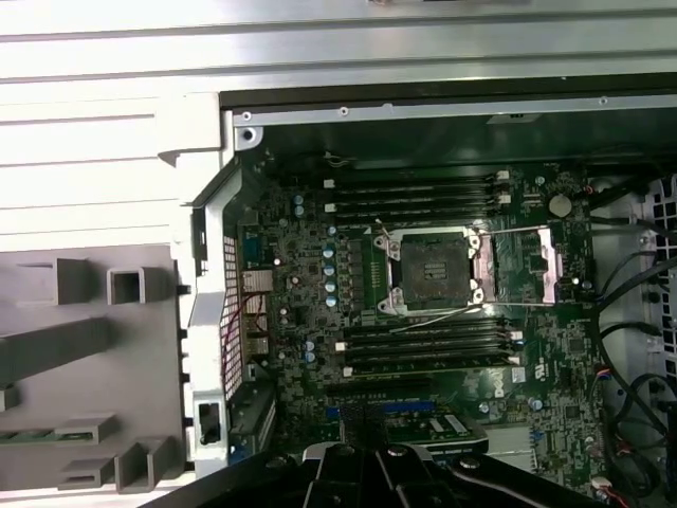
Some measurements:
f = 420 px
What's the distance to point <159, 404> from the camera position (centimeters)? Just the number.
37.0

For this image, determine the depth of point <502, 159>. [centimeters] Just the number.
36.1

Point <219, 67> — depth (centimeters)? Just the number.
38.5

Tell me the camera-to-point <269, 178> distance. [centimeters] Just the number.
36.4

